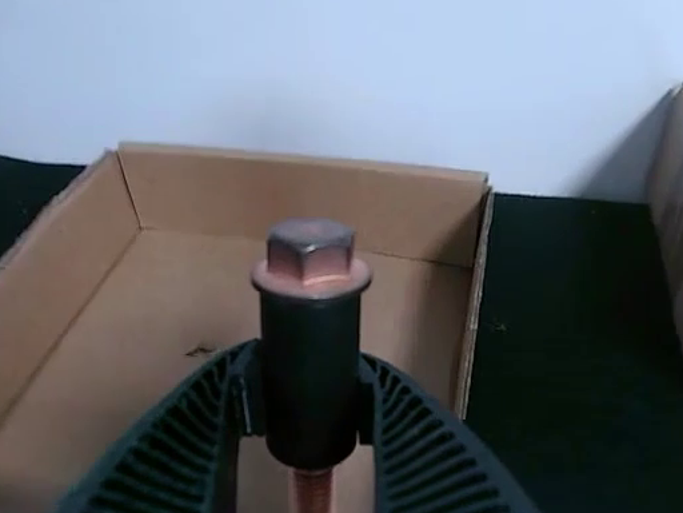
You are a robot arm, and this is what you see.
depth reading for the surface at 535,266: 238 mm
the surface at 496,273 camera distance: 238 mm
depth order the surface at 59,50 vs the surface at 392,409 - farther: The surface at 59,50
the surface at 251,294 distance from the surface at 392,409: 137 mm
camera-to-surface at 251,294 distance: 237 mm
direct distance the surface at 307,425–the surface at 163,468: 29 mm
